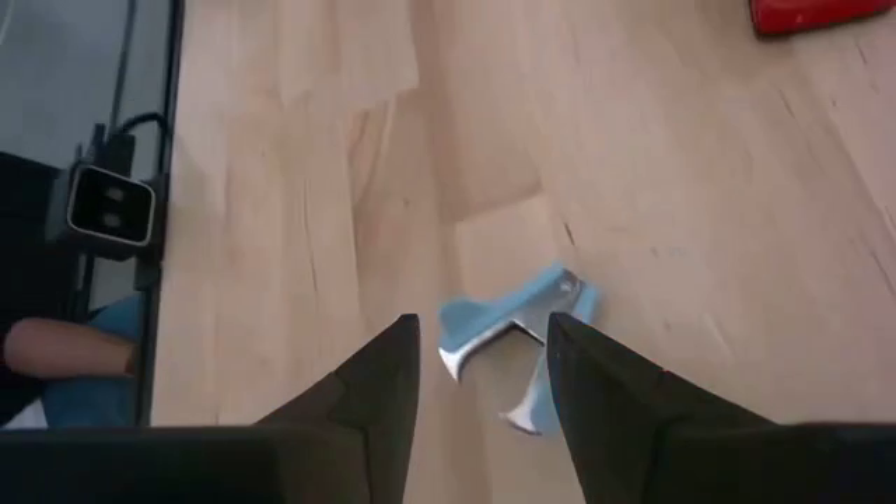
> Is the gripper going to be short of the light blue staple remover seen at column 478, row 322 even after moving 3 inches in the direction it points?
no
